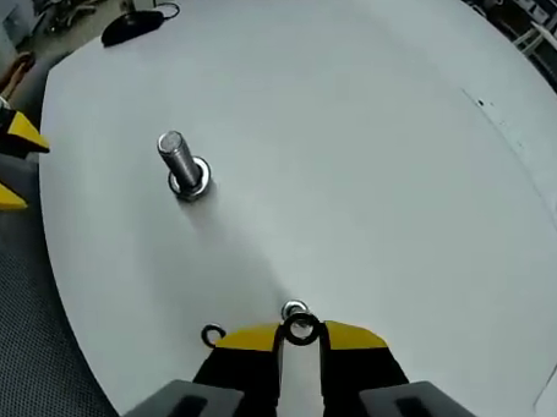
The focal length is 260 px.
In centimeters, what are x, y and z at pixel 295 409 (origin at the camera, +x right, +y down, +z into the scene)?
(1.2, 15.6, 15.6)

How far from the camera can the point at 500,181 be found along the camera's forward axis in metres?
0.24

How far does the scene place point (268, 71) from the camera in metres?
0.27

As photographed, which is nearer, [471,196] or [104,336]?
[104,336]

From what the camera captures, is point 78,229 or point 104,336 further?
point 78,229

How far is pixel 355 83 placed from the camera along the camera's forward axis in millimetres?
268

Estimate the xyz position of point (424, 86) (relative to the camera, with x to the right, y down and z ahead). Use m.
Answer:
(0.195, -0.167, 0.281)

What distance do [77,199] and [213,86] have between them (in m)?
0.19

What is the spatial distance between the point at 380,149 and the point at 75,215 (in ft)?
1.03

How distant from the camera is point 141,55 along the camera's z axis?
282 millimetres

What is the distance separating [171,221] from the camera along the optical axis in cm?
20.4

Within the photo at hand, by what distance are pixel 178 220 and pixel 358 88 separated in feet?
0.78

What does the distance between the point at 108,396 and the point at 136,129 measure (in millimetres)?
266

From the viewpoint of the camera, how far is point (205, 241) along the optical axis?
199 mm

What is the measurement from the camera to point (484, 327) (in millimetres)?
179

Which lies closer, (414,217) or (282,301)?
(282,301)

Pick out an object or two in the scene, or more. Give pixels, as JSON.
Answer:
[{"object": "washer", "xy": [301, 330]}]

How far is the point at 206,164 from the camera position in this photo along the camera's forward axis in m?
0.21
